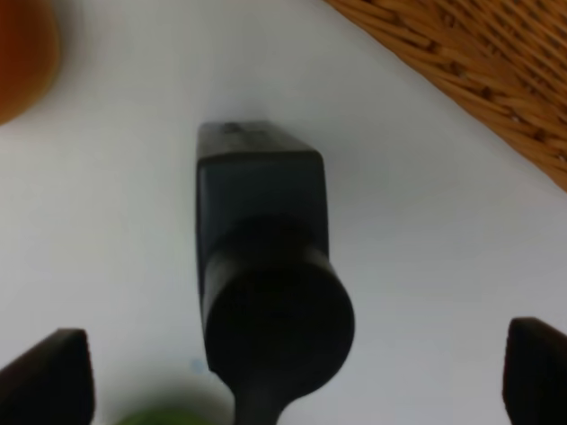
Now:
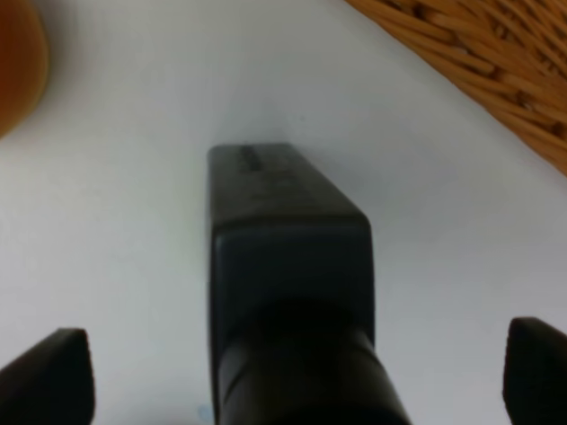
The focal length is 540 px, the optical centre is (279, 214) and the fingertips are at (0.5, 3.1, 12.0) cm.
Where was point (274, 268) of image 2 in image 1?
[247, 192]
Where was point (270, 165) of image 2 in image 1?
[249, 131]
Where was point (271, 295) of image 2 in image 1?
[245, 214]
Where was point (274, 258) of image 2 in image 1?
[247, 185]
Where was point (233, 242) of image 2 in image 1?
[213, 172]
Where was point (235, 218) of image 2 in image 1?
[215, 155]
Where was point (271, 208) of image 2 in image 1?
[244, 148]
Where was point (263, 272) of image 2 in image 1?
[238, 196]
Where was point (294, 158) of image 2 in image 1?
[272, 129]
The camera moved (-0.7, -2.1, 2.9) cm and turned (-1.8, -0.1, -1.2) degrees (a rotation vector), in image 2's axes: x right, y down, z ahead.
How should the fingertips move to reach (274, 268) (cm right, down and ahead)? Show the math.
Match in image 1: (247, 192)
Lens distortion: small
Corrected for the turn = (247, 192) rotated by (1.8, 0.1, 1.2) degrees = (249, 174)
Shift in y = 174 - 268 = -94 px
Pixels from centre = 174 - 214 = -40 px
Depth = (focal length × move down - pixels from centre × move ahead) / shift = (540 × (-2.1) - (-40) × 2.9) / (-94) = (-1134 - (-116)) / (-94) = -1018 / (-94) = 10.8 cm
Right of the camera = (x - centre x) × depth / focal length = (274 - 279) × 10.8 / 540 = -0.1 cm
Down from the camera = (y - centre y) × depth / focal length = (268 - 214) × 10.8 / 540 = 1.1 cm
From the fingertips = (right, down, depth) - fingertips = (-0.1, 1.1, 10.8) - (0.5, 3.1, 12.0) = (-0.6, -2.0, -1.2) cm
Between the fingers? no
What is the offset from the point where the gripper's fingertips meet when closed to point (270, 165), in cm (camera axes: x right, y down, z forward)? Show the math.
Match in image 1: (249, 131)
Lens distortion: small
Corrected for the turn = (249, 131) rotated by (1.8, 0.1, 1.2) degrees = (252, 113)
Shift in y = 113 - 165 = -52 px
Pixels from centre = 113 - 214 = -101 px
Depth = (focal length × move down - pixels from centre × move ahead) / shift = (540 × (-2.1) - (-101) × 2.9) / (-52) = (-1134 - (-292.9)) / (-52) = -841.1 / (-52) = 16.2 cm
Right of the camera = (x - centre x) × depth / focal length = (270 - 279) × 16.2 / 540 = -0.3 cm
Down from the camera = (y - centre y) × depth / focal length = (165 - 214) × 16.2 / 540 = -1.5 cm
From the fingertips = (right, down, depth) - fingertips = (-0.3, -1.5, 16.2) - (0.5, 3.1, 12.0) = (-0.8, -4.6, 4.2) cm
Between the fingers? no
